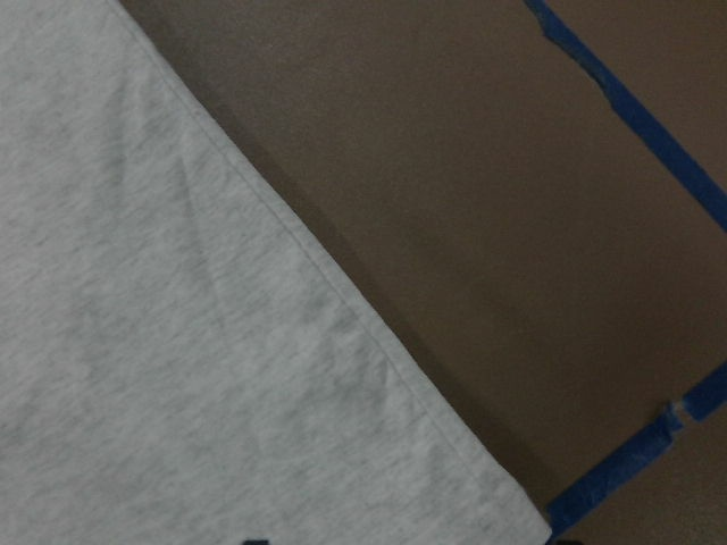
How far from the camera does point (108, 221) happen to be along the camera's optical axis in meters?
0.206

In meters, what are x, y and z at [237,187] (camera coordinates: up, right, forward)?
(0.032, -0.049, 0.204)

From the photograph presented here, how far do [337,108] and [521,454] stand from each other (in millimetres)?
148

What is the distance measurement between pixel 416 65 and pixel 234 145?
8.0 cm

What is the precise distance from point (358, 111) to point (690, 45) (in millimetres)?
134

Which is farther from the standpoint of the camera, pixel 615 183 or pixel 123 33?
pixel 123 33

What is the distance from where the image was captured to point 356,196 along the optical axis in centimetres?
20.4

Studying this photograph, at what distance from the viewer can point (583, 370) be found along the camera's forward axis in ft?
0.608

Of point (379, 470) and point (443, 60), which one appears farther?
point (443, 60)

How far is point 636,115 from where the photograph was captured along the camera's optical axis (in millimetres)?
203

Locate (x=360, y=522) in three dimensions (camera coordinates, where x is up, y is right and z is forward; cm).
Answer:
(-8.6, -0.1, 17.8)

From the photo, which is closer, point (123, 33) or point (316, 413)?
point (316, 413)

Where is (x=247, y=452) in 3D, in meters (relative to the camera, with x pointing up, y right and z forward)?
(-0.064, -0.042, 0.186)

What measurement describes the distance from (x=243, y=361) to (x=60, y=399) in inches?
2.71

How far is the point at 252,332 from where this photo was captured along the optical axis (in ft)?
0.640

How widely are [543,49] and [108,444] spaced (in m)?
0.224

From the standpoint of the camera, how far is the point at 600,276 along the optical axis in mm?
191

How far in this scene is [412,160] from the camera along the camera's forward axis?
0.205 metres

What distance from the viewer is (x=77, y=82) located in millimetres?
219

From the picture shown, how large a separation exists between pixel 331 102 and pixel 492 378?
4.89 inches

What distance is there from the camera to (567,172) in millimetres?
200
